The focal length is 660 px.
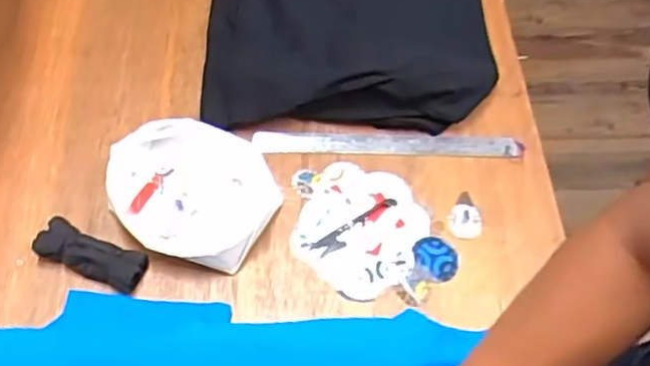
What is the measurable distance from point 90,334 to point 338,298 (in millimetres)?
271

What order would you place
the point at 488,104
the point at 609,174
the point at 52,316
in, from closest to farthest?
the point at 52,316 → the point at 488,104 → the point at 609,174

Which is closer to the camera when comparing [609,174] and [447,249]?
[447,249]

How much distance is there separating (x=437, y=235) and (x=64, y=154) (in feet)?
1.553

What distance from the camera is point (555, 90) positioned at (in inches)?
75.52

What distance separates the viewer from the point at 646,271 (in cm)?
43.1

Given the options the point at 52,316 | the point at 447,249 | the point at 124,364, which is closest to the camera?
the point at 124,364

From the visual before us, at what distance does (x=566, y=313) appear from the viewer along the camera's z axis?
0.460 metres

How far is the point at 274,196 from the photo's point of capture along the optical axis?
0.787 metres

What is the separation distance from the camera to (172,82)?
86.8 cm

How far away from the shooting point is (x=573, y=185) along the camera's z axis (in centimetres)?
180.3

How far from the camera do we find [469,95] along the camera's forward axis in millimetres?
852

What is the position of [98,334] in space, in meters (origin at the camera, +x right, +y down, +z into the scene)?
(-0.226, 0.151, 0.644)

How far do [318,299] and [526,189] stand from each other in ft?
0.977

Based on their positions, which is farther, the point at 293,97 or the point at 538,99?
the point at 538,99

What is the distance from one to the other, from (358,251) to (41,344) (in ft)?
1.170

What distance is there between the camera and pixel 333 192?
804 mm

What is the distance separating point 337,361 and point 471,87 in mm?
402

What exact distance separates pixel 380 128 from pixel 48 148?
0.425 m

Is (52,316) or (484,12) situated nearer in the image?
(52,316)

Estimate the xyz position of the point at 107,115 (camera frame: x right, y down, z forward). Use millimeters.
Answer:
(-281, -87, 830)

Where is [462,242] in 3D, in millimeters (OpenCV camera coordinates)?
(161, 69, 796)

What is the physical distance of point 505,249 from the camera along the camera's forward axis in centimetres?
79.6
